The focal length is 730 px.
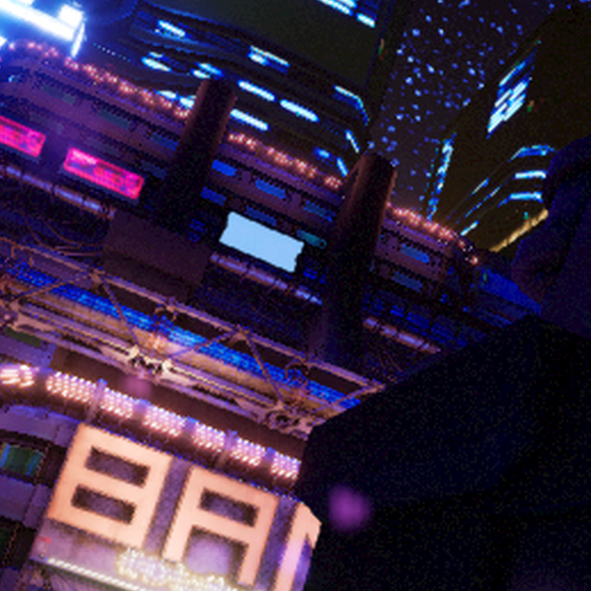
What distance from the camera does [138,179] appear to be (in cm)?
5795

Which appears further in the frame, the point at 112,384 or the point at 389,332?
the point at 389,332

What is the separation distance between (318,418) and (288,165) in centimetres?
4846

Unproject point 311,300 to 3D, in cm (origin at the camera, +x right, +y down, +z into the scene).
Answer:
(110, 77, 6124)

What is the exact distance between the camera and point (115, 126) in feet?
216

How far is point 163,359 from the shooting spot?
23.0m

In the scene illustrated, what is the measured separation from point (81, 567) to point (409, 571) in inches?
798

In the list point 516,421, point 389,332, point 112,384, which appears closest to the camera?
point 516,421

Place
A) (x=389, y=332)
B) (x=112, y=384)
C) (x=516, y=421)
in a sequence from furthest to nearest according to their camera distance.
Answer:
(x=389, y=332) > (x=112, y=384) > (x=516, y=421)

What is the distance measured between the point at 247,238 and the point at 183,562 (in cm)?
3823

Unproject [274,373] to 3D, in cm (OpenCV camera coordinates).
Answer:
(-77, 278, 2517)

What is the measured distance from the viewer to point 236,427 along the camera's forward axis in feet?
100

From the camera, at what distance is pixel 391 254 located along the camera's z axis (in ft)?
232

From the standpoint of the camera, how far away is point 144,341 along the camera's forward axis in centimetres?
2317

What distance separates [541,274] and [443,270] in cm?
6165

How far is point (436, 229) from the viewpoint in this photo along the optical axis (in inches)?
2866

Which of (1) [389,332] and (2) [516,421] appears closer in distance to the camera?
(2) [516,421]

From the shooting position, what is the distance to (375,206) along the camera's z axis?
64.1m

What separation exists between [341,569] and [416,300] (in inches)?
2265

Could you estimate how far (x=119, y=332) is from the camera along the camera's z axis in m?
23.0

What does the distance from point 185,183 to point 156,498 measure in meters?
38.6

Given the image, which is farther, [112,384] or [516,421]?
[112,384]

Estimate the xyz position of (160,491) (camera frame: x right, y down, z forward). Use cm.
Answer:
(-459, 667, 2369)
